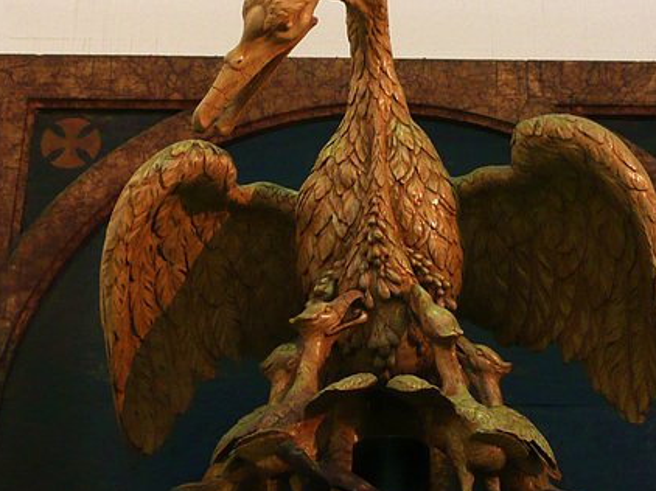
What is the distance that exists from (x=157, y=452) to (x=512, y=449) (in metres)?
1.20

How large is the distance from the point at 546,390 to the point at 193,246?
1.03 metres

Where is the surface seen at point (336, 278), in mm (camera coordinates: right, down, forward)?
(18, 70, 2734)

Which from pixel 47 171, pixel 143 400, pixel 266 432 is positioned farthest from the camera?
pixel 47 171

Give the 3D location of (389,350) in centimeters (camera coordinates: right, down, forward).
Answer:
(13, 21, 266)

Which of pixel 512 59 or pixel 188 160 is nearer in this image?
pixel 188 160

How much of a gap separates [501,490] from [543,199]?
29.5 inches

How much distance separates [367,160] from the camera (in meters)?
2.81

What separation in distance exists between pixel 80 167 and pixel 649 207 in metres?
1.70

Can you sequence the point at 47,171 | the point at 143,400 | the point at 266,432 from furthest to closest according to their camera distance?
the point at 47,171 → the point at 143,400 → the point at 266,432

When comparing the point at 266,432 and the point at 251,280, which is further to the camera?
the point at 251,280

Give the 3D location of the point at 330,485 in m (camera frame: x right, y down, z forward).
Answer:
(0.00, 0.43, 2.31)

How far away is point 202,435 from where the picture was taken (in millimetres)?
3377

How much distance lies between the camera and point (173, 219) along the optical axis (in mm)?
2918

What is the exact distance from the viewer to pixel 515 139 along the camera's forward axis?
2.87 metres

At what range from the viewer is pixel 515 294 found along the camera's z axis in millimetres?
3137

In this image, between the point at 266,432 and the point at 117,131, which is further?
the point at 117,131

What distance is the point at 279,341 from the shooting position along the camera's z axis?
3212 mm

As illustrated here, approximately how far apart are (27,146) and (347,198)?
1.30 m

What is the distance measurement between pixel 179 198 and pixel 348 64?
3.37 ft

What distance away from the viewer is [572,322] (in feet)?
10.1

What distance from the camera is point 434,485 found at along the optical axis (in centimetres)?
263

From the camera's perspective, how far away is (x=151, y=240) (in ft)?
9.44
